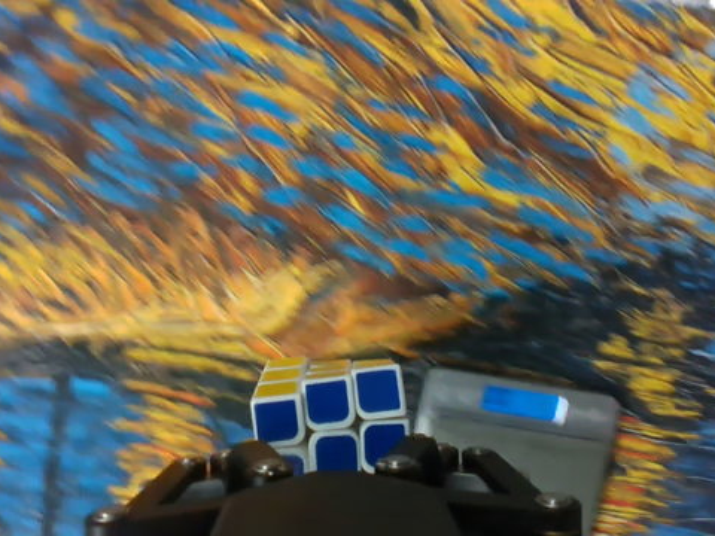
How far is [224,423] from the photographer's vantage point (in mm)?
353

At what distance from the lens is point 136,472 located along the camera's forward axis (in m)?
0.36

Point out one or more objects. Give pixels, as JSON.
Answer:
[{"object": "block", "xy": [329, 414]}, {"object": "scale", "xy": [517, 444]}]

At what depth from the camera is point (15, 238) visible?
350mm

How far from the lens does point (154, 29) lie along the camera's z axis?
0.33 m
